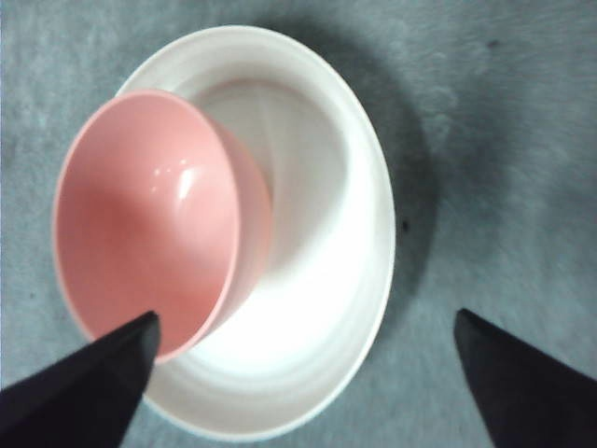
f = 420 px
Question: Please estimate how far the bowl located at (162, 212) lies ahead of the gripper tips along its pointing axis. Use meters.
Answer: approximately 0.130 m

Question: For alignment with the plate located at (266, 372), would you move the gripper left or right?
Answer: left

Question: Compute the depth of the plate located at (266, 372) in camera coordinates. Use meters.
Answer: approximately 0.216 m

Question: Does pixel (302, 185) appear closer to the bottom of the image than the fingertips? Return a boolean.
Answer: false

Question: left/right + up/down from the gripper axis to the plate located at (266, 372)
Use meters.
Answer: left: 0.021 m, down: 0.078 m

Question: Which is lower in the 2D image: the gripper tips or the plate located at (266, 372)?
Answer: the plate located at (266, 372)

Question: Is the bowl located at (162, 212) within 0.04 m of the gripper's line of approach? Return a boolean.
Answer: false

